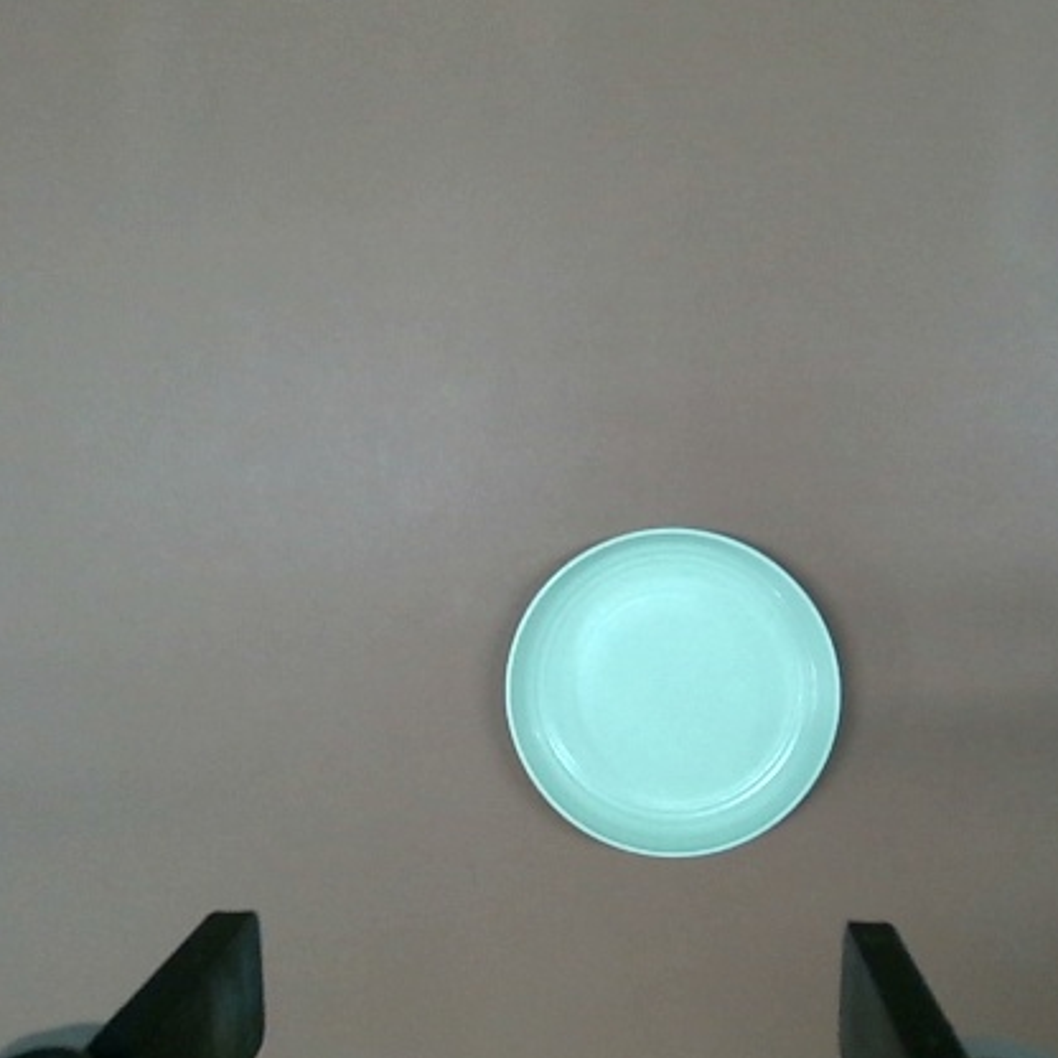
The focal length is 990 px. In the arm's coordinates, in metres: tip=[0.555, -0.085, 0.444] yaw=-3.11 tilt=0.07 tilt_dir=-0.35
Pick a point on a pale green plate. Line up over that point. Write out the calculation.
Pale green plate: pixel (672, 670)
Going straight down, the gripper lands at: (648, 655)
Error right in the picture ~ 0.015 m
Error up in the picture ~ -0.009 m
Picture right, in the arm's axes = (cos(yaw), sin(yaw)) = (cos(-3.11), sin(-3.11)) = (-1.000, -0.032)
Picture up, in the arm's axes = (-sin(yaw), cos(yaw)) = (0.032, -1.000)
Move = error right * picture right + error up * picture up = 0.015 * (-1.000, -0.032) + (-0.009) * (0.032, -1.000) = (-0.015, 0.009) m
Target = tip + move = (0.555, -0.085) + (-0.015, 0.009) = (0.540, -0.076) m
Distance to move = sqrt((-0.015)**2 + 0.009**2) = 0.017 m
Already lined up (within 0.02 m)? 0.017 < 0.02, so yes
